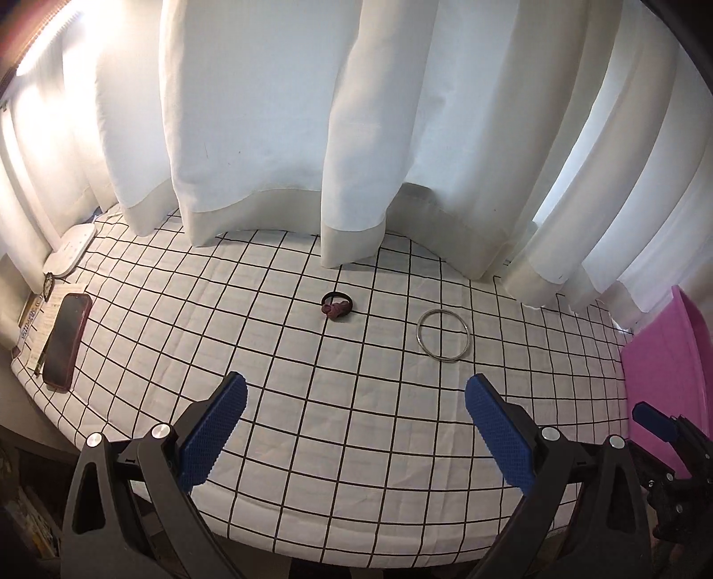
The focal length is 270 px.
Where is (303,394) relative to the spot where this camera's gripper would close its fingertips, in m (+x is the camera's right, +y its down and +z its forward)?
(-0.054, 0.065, 0.137)

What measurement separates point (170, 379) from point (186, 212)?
22.5 cm

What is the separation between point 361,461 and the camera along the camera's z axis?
0.768 ft

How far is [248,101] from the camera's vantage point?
0.234 m

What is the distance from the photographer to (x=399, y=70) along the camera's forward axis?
7.02 inches

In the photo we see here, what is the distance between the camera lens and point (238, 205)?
13.64 inches

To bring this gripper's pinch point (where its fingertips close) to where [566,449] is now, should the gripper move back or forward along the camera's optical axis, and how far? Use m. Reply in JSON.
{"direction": "back", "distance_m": 0.078}

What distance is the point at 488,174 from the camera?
0.928 feet

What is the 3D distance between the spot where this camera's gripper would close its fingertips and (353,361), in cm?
16.8

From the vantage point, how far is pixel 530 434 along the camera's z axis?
0.064 meters

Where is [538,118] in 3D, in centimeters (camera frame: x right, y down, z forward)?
(18.2, -18.0, 18.3)

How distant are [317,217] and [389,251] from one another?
11.6 cm

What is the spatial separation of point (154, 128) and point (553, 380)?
684 millimetres

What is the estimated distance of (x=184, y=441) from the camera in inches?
2.41

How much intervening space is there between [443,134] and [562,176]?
0.167 m

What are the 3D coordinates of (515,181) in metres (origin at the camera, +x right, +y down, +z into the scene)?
(0.183, -0.134, 0.253)

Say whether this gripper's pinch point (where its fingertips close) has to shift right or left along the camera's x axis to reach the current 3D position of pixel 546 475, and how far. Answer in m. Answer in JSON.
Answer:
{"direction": "right", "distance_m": 0.049}

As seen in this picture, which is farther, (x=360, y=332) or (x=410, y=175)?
(x=410, y=175)

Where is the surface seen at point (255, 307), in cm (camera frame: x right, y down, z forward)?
(-12.3, 1.1, 31.8)

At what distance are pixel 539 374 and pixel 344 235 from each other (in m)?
0.323

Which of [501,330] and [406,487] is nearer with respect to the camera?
[406,487]

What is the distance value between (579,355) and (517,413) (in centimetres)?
40.5

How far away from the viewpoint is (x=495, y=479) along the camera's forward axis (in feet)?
0.743

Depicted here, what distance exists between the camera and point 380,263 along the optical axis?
38.1 cm
